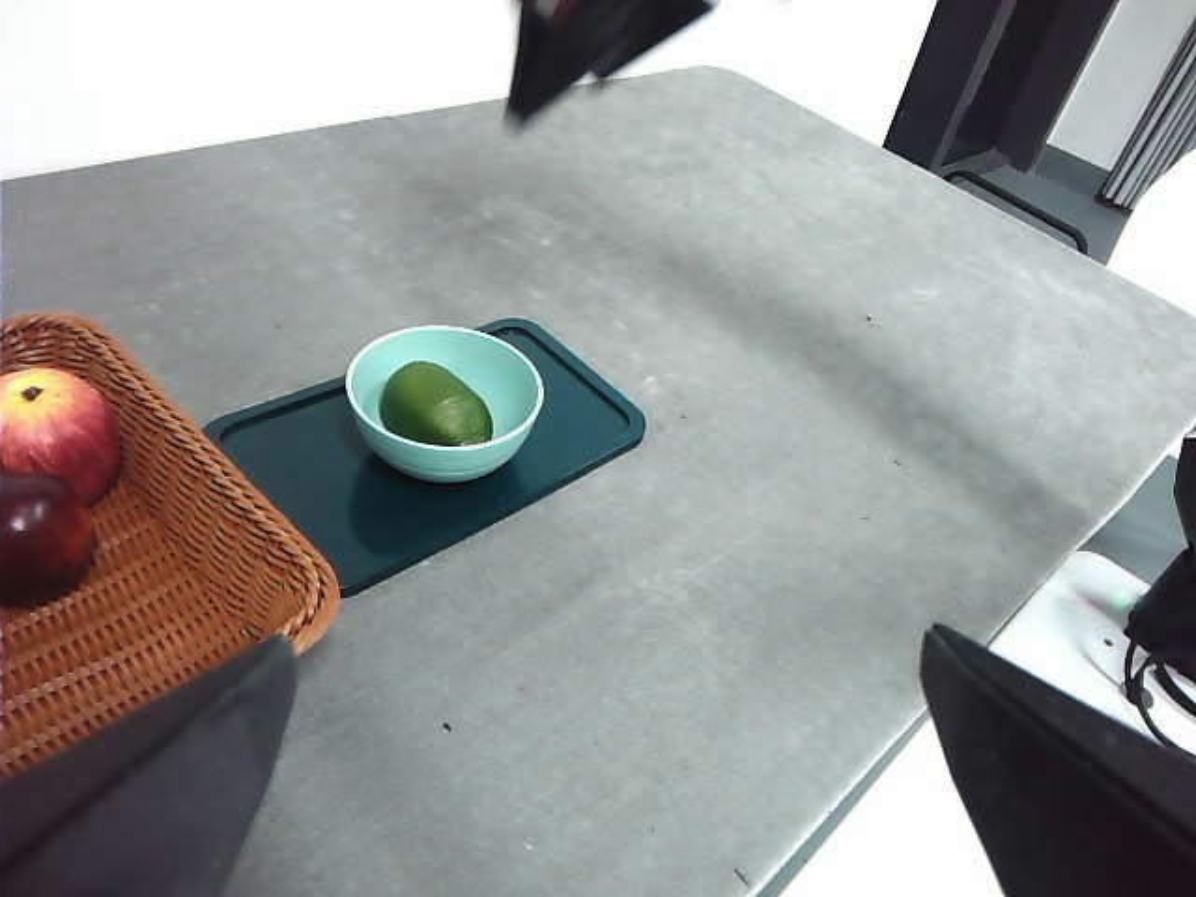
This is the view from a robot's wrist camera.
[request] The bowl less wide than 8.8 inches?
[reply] Yes.
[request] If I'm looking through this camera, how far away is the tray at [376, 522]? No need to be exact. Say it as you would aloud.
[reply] Twenty inches.
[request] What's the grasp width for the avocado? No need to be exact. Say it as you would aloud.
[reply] Three inches.
